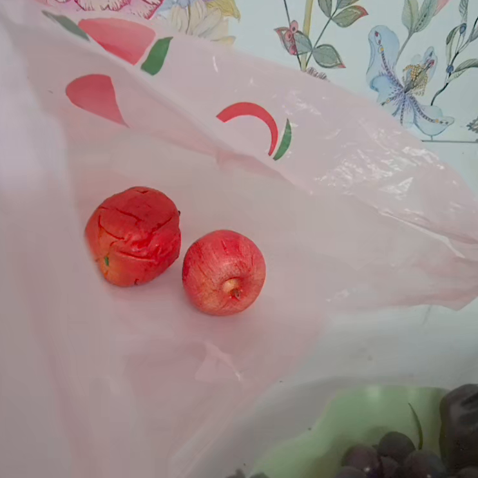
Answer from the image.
> Looking at this photo, what's the depth of the red apple in cm? Number only.
30.2
> Give the depth of the cracked red fruit relative to the camera. (Unit: cm) Number only.
30.7
> Would a 3 centimetres slot accommodate the cracked red fruit widthwise? (yes/no)
No
> How far off is the cracked red fruit @ (x=134, y=236) from the red apple @ (x=225, y=272) in cm? Number only.
6.9
